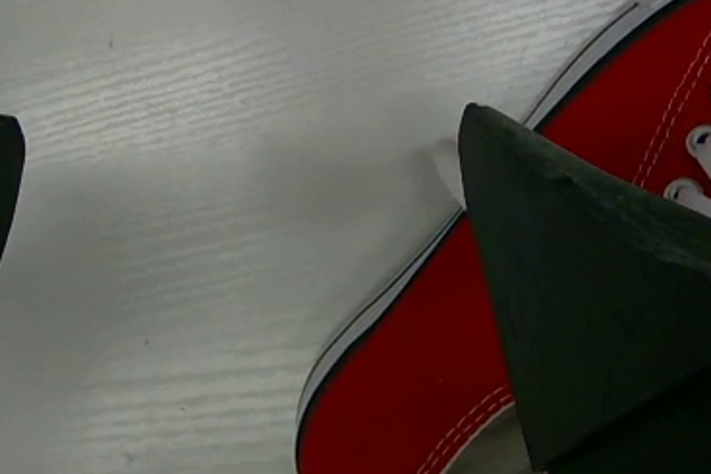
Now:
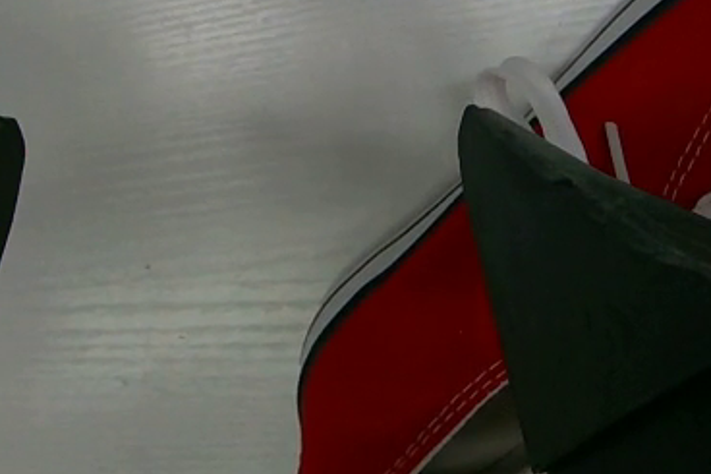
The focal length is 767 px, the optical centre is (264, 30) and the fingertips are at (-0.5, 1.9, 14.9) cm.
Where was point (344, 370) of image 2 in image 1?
[342, 417]
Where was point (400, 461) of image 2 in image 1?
out of view
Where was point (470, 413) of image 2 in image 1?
[453, 457]
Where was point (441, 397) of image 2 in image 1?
[428, 442]
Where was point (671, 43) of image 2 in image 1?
[606, 101]
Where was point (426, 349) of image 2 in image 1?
[412, 397]
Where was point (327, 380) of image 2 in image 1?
[325, 428]
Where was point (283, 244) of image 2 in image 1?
[273, 311]
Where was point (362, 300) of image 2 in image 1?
[354, 351]
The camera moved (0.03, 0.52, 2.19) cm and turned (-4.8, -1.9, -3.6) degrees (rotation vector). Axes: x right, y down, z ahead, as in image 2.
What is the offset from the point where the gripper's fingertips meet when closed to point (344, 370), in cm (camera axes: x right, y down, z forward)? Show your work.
Match in image 1: (342, 417)
Lens distortion: too large to triangulate
Estimated depth ≈ 20.0 cm
Right of the camera = (x − centre x) × depth / focal length = (344 − 264) × 20.0 / 767 = 2.1 cm
Down from the camera = (y − centre y) × depth / focal length = (370 − 30) × 20.0 / 767 = 8.9 cm
From the fingertips = (right, down, depth) − fingertips = (2.1, 8.9, 20.0) − (-0.5, 1.9, 14.9) = (2.6, 7.0, 5.1) cm
Would closing now pinch that exact spot? no
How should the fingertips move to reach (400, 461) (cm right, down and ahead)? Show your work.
Match in image 1: out of view, so can't triangulate
Estimated depth ≈ 17.3 cm
Right of the camera = (x − centre x) × depth / focal length = (400 − 264) × 17.3 / 767 = 3.1 cm
Down from the camera = (y − centre y) × depth / focal length = (461 − 30) × 17.3 / 767 = 9.7 cm
From the fingertips = (right, down, depth) − fingertips = (3.1, 9.7, 17.3) − (-0.5, 1.9, 14.9) = (3.6, 7.8, 2.4) cm
Would closing now pinch that exact spot? no
